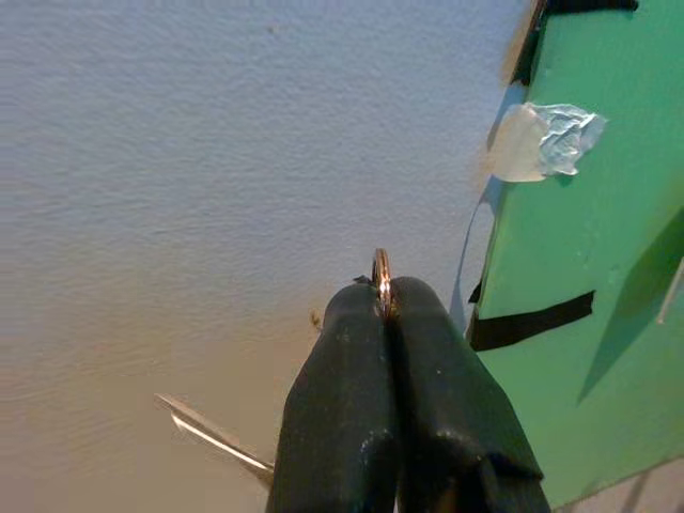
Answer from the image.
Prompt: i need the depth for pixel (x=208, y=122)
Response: 138 mm

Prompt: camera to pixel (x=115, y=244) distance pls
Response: 147 mm

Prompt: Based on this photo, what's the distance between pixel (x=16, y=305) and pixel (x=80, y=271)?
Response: 23 mm

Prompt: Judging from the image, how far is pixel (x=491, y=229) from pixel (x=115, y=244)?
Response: 154 mm

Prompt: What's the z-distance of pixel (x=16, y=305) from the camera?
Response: 145 mm

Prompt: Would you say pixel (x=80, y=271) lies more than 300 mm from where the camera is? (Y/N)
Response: N

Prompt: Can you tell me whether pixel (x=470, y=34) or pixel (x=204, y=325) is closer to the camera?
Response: pixel (x=470, y=34)

